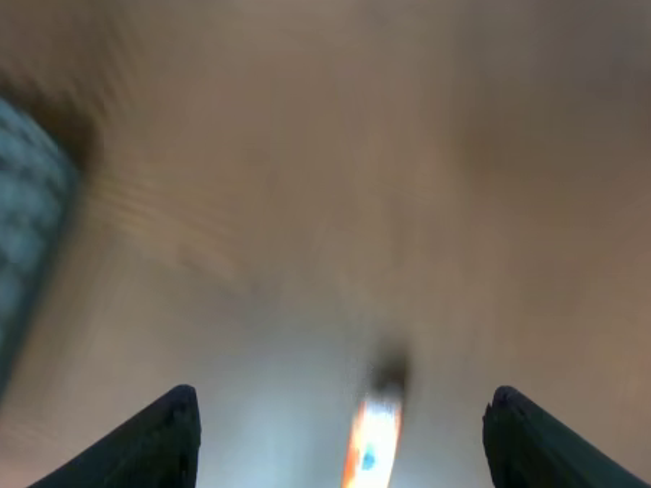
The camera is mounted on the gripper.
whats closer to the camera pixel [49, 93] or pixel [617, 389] Pixel [617, 389]
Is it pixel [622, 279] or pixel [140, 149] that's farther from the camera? Pixel [140, 149]
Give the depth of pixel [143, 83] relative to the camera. 38.8 centimetres
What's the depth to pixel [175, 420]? 8.3 centimetres
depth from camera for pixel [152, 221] 37.5 centimetres
